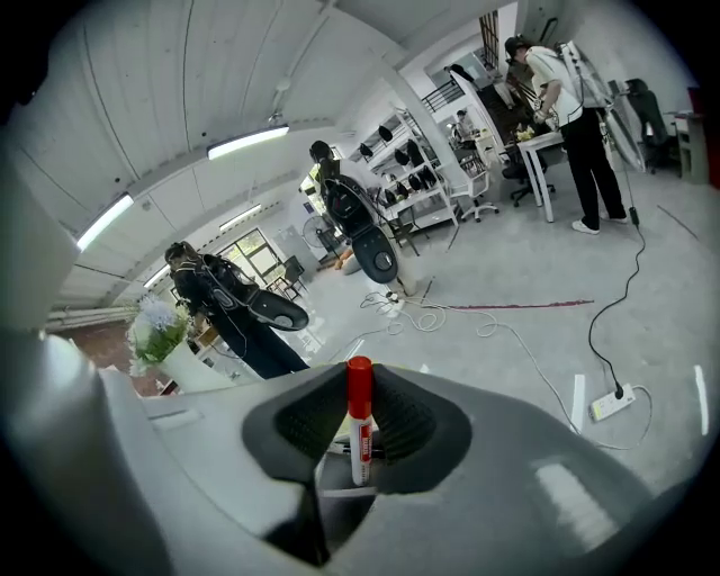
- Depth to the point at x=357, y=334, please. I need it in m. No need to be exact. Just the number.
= 1.6
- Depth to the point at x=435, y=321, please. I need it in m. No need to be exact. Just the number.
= 1.1
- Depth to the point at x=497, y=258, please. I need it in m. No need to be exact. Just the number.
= 1.2
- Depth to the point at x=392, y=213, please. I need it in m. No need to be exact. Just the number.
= 2.0
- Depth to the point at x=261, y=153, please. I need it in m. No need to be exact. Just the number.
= 2.4
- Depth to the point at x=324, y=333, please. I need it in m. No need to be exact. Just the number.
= 1.9
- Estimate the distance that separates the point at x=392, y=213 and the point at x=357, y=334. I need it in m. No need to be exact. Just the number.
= 1.5
